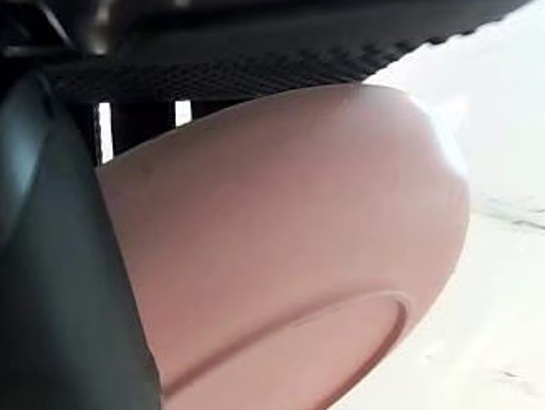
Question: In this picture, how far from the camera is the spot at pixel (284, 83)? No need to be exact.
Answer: Close to 0.09 m.

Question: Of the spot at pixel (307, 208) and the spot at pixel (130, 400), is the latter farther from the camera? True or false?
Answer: False.

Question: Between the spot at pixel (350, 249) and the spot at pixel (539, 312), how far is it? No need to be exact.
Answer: Approximately 0.56 m.

